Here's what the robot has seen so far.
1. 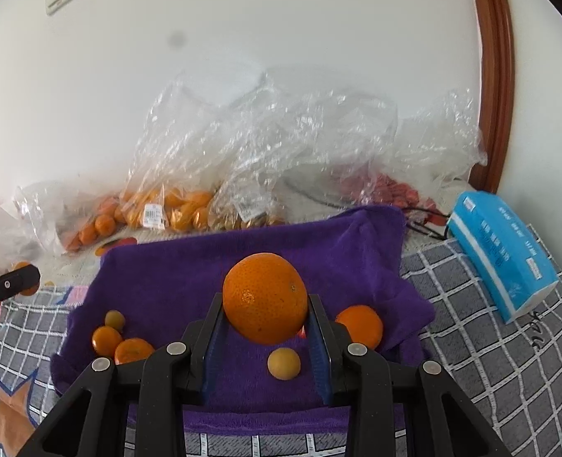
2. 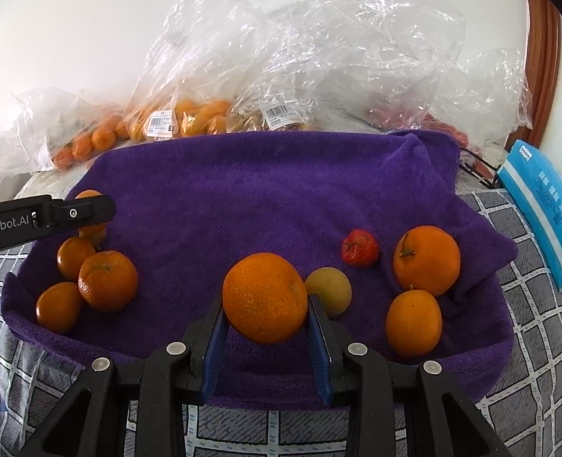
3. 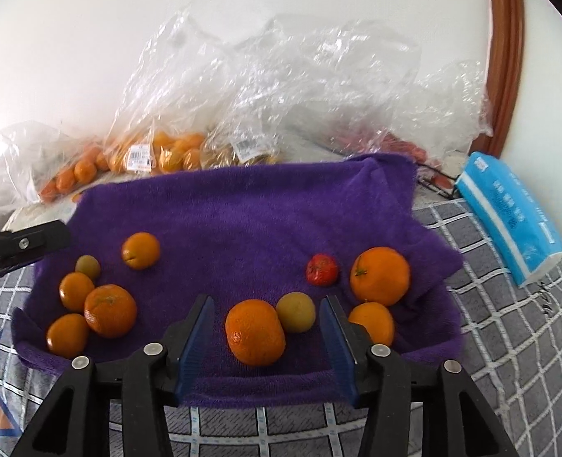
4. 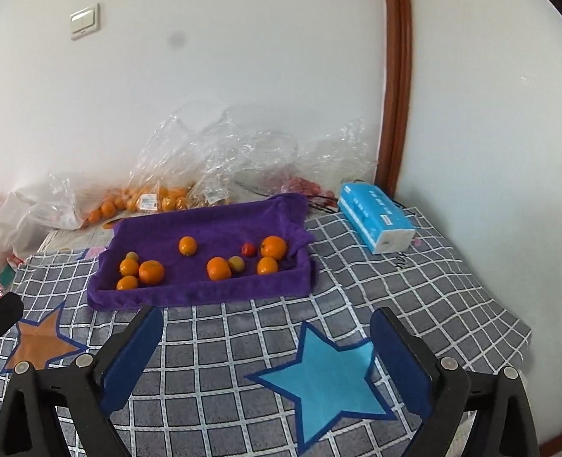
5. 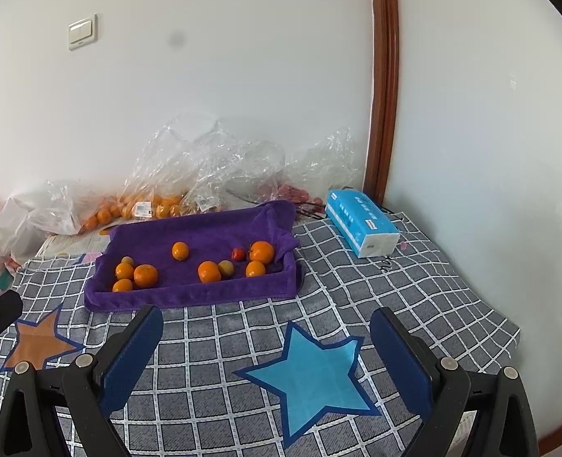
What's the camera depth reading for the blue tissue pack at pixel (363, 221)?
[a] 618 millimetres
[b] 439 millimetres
[b] 439 millimetres

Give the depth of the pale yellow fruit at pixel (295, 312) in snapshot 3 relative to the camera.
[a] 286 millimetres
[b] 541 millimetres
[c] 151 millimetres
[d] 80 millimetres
[c] 151 millimetres

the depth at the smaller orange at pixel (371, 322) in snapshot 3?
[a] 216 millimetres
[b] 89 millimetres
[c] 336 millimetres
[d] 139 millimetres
[d] 139 millimetres

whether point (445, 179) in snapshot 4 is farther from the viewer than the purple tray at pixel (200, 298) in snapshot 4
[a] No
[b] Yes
[b] Yes

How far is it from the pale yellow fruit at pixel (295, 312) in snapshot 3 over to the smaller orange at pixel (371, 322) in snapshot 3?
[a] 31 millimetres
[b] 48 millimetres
[b] 48 millimetres

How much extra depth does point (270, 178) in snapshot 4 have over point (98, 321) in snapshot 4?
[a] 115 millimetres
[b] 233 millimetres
[b] 233 millimetres

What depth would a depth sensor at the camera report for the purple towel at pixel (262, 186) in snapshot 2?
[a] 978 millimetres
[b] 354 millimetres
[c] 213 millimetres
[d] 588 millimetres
[c] 213 millimetres

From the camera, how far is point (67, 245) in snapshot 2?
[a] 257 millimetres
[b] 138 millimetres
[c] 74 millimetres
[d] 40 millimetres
[b] 138 millimetres

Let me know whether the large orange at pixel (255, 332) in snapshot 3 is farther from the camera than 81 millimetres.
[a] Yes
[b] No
[a] Yes

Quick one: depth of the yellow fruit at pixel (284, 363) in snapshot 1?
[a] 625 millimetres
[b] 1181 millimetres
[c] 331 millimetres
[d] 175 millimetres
[d] 175 millimetres

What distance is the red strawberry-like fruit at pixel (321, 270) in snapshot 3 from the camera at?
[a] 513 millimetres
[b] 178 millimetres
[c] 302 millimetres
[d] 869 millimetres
[b] 178 millimetres

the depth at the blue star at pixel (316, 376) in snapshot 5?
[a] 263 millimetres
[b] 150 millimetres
[a] 263 millimetres

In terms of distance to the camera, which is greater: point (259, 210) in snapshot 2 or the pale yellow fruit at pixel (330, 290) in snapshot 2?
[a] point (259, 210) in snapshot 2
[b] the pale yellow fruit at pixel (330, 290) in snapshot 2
[a] point (259, 210) in snapshot 2

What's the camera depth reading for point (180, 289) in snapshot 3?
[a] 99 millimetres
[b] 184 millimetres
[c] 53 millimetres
[b] 184 millimetres

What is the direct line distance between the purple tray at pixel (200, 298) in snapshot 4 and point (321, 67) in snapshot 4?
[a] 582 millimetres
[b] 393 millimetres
[a] 582 millimetres

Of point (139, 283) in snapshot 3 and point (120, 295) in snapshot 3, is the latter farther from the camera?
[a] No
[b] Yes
[a] No

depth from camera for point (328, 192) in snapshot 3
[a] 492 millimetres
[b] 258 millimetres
[b] 258 millimetres

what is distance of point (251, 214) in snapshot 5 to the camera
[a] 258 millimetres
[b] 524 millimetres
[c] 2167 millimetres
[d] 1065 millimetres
[b] 524 millimetres

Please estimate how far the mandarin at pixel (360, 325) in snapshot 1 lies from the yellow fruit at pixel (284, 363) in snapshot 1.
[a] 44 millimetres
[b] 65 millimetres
[b] 65 millimetres

